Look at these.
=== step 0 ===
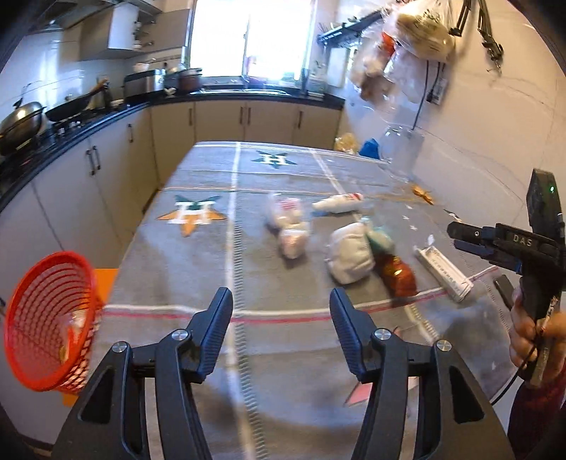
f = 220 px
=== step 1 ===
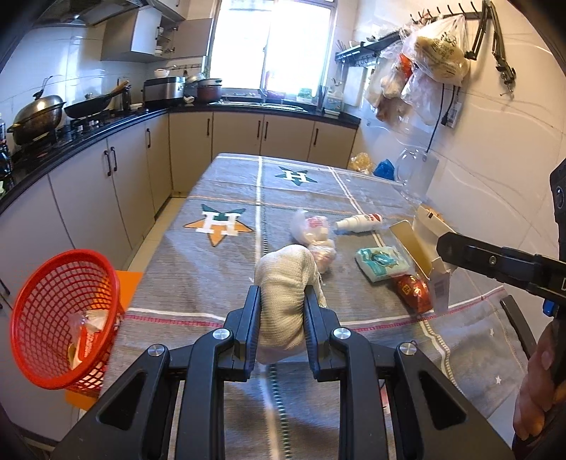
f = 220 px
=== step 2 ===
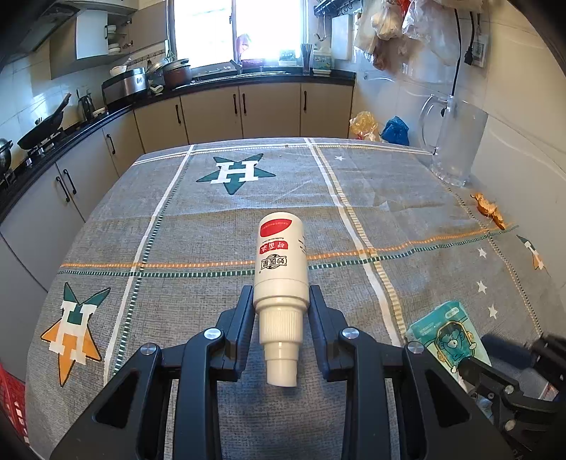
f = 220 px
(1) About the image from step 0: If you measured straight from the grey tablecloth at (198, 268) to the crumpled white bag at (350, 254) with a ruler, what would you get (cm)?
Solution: 17.0
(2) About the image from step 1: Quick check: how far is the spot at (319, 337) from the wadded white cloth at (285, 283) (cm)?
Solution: 3.4
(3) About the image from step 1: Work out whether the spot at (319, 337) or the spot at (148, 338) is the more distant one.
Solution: spot at (148, 338)
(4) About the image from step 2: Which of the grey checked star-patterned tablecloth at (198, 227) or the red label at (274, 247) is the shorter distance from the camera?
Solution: red label
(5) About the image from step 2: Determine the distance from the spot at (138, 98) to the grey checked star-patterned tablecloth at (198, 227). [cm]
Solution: 151.1
